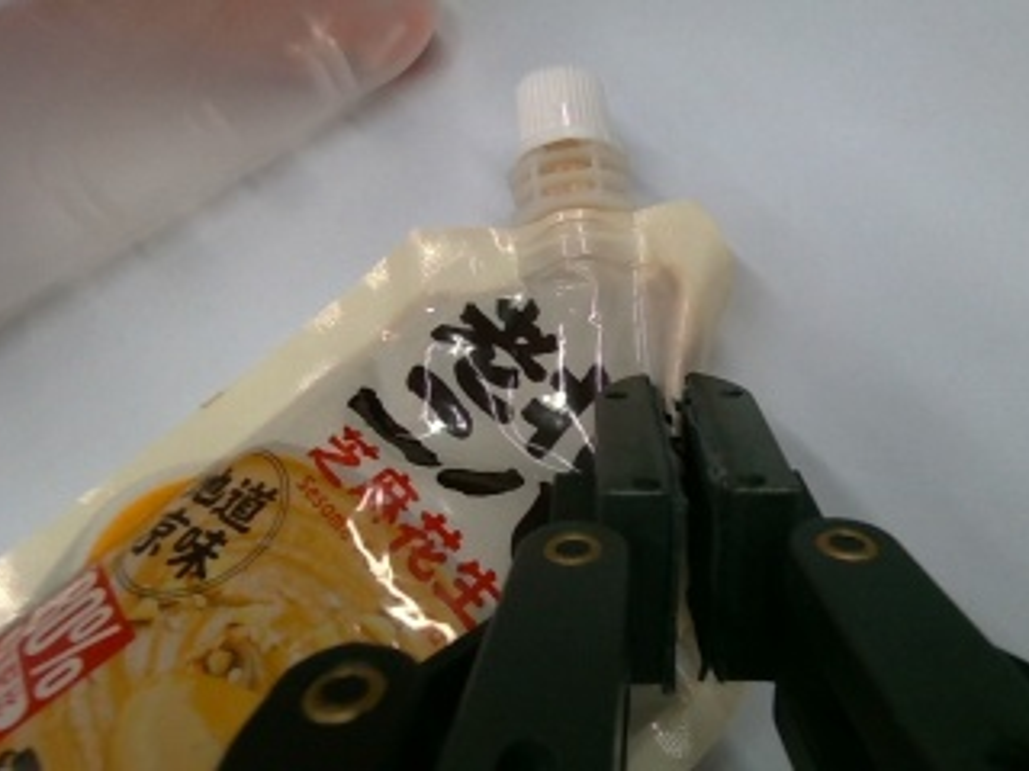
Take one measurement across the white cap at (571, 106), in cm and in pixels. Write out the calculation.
Physical span ≈ 1.5 cm
Opposite edges: (518, 112), (604, 103)
Apparent span = √((604 − 518)² + (112 − 103)²) = 86 px
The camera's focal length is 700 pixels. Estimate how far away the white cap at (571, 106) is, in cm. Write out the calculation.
Distance = focal length × physical span / apparent span = 700 × 1.5 / 86 = 12.2 cm
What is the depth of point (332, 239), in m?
0.137
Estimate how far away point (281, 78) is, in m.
0.127
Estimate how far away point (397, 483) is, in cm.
10.1
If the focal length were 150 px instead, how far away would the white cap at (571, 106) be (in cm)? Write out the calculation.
Distance = focal length × physical span / apparent span = 150 × 1.5 / 86 = 2.6 cm
